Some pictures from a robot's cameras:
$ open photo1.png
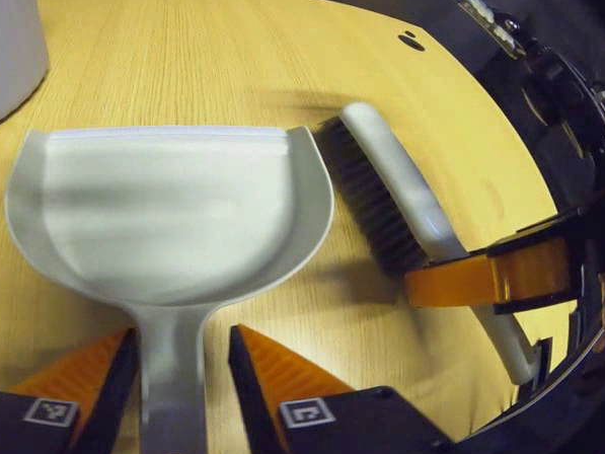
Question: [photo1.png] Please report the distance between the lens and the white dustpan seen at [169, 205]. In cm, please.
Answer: 16.6 centimetres

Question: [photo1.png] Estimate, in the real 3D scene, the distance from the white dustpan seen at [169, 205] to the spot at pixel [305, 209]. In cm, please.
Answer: 7.7 centimetres

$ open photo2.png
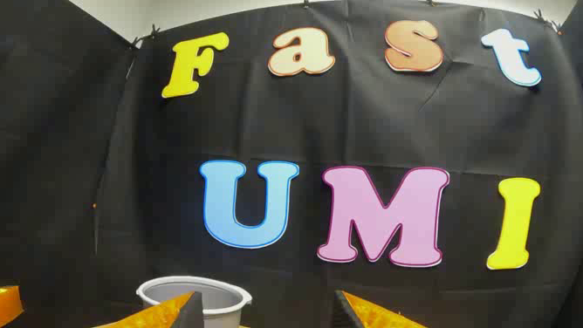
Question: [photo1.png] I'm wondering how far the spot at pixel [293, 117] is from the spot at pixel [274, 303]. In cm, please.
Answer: 16.2 centimetres

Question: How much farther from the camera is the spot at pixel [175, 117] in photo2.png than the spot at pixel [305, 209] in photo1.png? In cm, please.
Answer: 79.4 centimetres

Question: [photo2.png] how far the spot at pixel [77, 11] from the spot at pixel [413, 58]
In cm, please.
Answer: 137.2 centimetres

